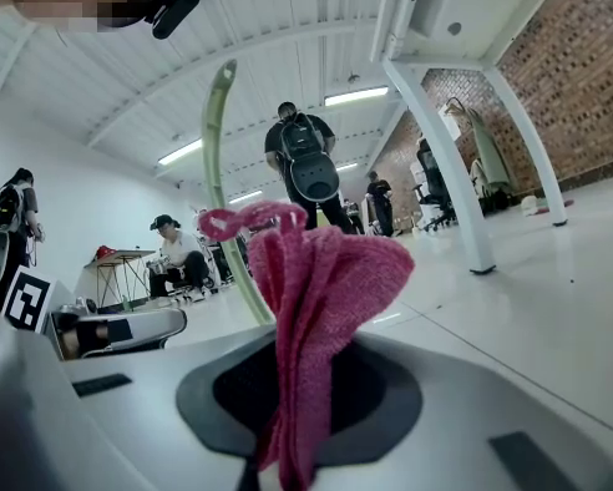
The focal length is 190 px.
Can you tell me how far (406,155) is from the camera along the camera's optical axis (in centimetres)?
375.9

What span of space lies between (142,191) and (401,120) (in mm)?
5858

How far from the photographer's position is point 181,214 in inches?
169.45

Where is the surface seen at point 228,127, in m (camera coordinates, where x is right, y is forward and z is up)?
(-1.547, 3.141, 2.325)

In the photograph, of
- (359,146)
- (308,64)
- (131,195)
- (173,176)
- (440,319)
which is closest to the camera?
(440,319)

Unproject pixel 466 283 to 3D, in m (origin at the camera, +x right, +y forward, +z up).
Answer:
(0.401, 0.389, -0.102)

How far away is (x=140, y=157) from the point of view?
2885mm

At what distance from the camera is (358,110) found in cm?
355.5

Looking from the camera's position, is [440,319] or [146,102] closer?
[440,319]

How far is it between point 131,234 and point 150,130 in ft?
6.374

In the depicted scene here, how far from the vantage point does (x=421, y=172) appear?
3.205m

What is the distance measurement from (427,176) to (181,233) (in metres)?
3.025

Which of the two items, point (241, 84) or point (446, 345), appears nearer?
point (446, 345)

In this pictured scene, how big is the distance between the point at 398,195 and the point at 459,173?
16.637ft

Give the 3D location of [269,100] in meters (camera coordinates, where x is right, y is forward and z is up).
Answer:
(-0.649, 2.755, 2.580)

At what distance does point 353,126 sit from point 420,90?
4.654 meters

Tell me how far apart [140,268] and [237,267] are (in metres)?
3.802

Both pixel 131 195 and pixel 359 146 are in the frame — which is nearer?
pixel 131 195

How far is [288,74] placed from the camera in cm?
228.5

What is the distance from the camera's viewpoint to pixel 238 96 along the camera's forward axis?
2.460 metres

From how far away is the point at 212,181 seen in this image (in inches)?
7.11

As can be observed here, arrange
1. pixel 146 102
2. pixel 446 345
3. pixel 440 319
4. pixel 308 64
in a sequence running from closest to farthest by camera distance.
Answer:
pixel 446 345 < pixel 440 319 < pixel 146 102 < pixel 308 64

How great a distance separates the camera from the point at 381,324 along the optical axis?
0.376 m
